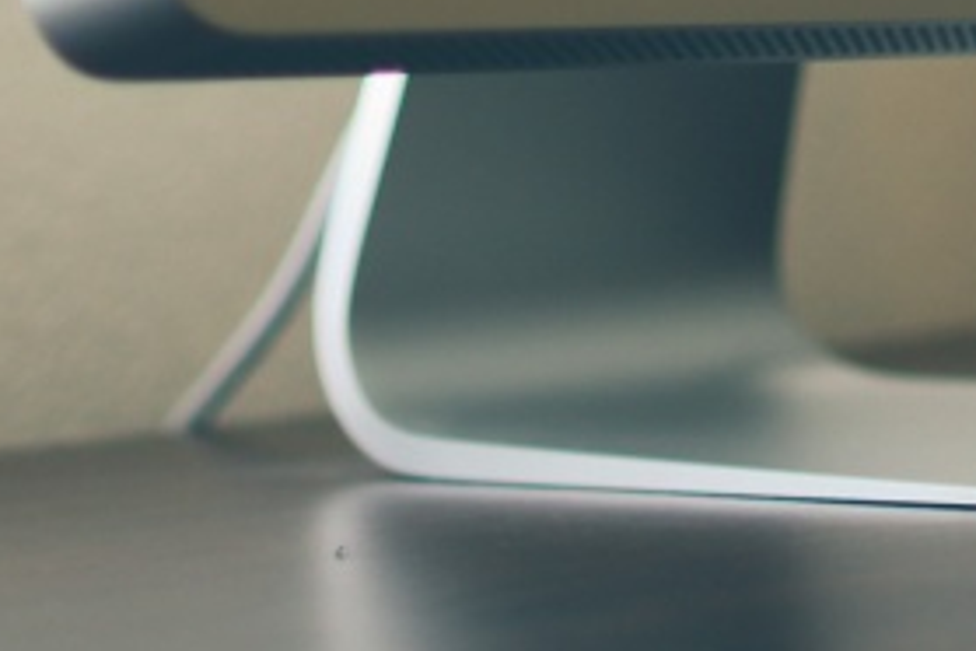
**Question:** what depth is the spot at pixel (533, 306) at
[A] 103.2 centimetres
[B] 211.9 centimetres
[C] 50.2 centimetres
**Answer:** [A] 103.2 centimetres

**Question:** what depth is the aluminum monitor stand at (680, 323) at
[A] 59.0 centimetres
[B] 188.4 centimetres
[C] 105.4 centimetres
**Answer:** [C] 105.4 centimetres

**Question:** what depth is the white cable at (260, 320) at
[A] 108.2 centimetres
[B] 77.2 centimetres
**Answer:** [A] 108.2 centimetres

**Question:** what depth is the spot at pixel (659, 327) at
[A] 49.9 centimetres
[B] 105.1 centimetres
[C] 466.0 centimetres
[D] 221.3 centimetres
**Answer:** [B] 105.1 centimetres

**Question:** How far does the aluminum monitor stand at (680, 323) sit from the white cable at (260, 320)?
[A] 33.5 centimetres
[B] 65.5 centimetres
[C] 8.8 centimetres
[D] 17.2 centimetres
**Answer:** [C] 8.8 centimetres

